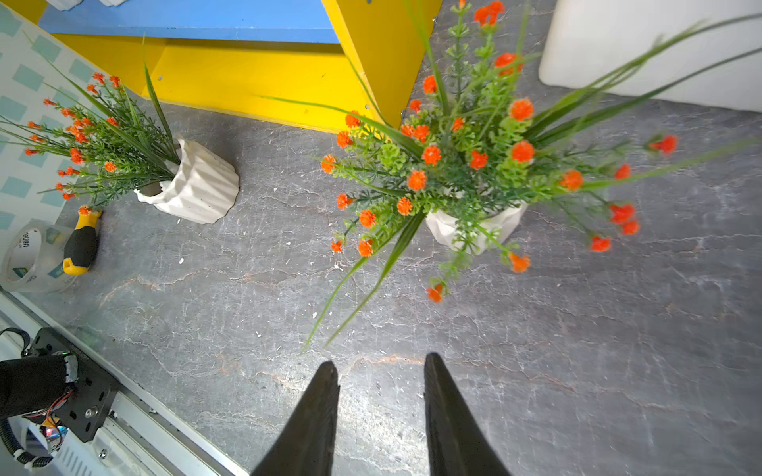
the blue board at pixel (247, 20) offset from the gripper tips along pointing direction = 21.7 cm
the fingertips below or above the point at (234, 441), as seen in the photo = above
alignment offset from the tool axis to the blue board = 11.2 cm to the left, 13.6 cm up
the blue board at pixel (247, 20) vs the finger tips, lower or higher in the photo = higher
